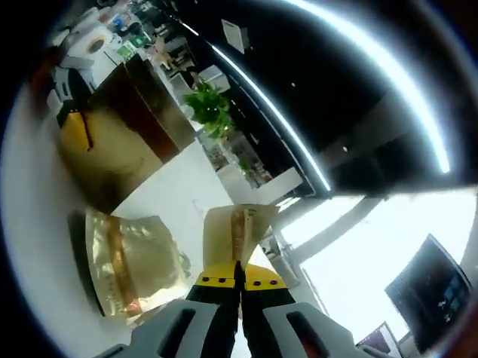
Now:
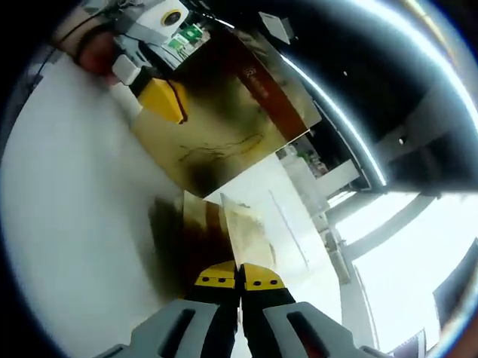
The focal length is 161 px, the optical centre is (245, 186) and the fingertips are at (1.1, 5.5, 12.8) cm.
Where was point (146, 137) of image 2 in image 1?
[68, 159]
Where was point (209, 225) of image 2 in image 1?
[110, 239]
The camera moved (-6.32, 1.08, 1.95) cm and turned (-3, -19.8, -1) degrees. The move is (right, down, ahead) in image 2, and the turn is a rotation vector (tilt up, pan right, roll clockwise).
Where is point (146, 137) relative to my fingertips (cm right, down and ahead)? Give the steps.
Match in image 1: (68, 159)
Lens distortion: too large to triangulate
Depth: about 14.4 cm
Right of the camera: about -10.8 cm
Down from the camera: about -5.3 cm
Offset = (right, down, depth) - fingertips = (-10.8, -5.3, 14.4) - (1.1, 5.5, 12.8) = (-11.9, -10.8, 1.6) cm
Would the fingertips close on that exact spot? no
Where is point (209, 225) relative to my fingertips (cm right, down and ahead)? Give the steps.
Match in image 1: (110, 239)
Lens distortion: too large to triangulate
Depth: about 14.7 cm
Right of the camera: about -3.4 cm
Down from the camera: about 3.8 cm
Offset = (right, down, depth) - fingertips = (-3.4, 3.8, 14.7) - (1.1, 5.5, 12.8) = (-4.5, -1.7, 1.9) cm
Would the fingertips close on that exact spot? no
